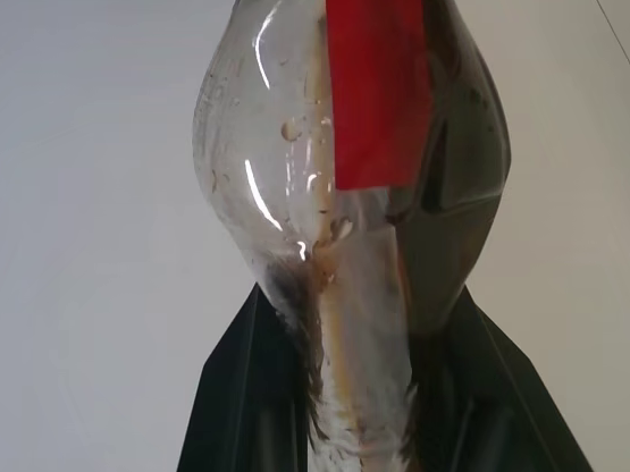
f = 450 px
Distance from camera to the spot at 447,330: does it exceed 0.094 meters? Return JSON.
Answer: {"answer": false}
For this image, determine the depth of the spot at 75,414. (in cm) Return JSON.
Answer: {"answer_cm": 26.9}
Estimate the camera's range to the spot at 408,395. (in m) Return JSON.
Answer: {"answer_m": 0.070}
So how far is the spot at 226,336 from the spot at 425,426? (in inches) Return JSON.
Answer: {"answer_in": 1.4}
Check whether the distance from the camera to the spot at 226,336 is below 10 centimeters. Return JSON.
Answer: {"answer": true}
